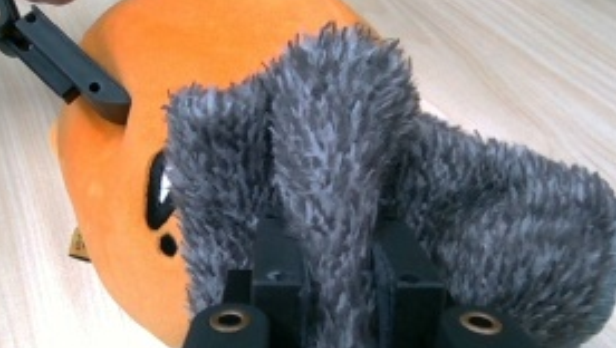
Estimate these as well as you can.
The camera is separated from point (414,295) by 0.070 m.
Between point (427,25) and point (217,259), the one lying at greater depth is point (427,25).
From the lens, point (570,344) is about 0.094 m away.
